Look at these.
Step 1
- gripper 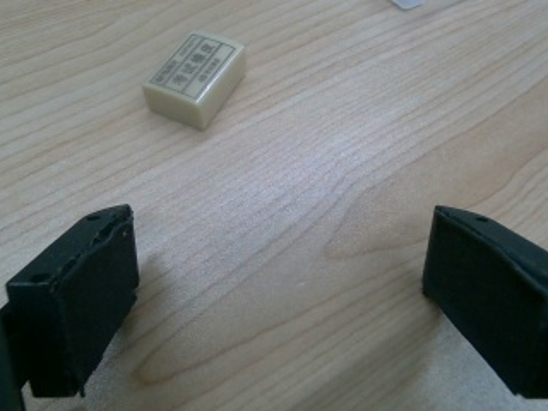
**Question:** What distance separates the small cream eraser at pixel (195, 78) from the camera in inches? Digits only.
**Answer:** 4.7

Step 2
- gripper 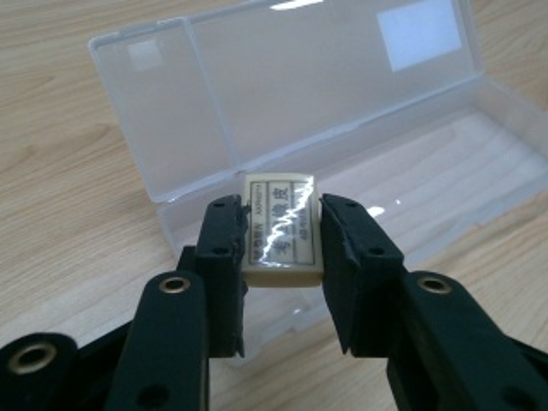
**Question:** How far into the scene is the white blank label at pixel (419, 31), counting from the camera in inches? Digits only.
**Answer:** 8.3

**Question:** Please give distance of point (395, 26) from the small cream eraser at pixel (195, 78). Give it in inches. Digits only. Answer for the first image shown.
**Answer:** 3.6

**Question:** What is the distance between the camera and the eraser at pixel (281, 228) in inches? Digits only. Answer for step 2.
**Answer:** 3.9

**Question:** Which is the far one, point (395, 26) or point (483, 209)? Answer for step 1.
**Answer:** point (395, 26)

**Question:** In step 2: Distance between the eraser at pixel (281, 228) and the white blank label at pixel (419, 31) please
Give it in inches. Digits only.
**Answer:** 6.8

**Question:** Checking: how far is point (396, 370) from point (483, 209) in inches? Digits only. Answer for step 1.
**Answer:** 2.3

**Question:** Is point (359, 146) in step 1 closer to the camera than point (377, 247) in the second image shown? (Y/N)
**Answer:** N

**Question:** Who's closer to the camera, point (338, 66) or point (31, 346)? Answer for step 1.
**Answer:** point (31, 346)

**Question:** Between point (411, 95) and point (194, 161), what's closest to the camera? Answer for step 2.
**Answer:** point (194, 161)

